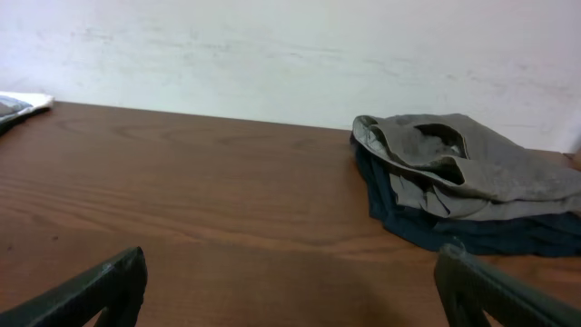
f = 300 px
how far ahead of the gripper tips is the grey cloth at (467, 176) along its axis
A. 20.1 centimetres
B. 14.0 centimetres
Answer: A. 20.1 centimetres
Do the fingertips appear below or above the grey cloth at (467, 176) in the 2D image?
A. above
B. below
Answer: B. below
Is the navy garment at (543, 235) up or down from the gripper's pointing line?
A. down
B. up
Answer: A. down
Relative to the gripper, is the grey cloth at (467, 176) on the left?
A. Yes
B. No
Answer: B. No
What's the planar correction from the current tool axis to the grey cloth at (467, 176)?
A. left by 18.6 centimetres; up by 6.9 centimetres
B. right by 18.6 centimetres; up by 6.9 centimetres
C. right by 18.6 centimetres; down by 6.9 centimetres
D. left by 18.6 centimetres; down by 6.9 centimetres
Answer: C. right by 18.6 centimetres; down by 6.9 centimetres
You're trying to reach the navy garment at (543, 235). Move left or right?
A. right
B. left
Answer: A. right
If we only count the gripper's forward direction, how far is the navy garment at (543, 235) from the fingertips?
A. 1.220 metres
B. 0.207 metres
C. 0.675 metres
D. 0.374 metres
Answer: B. 0.207 metres
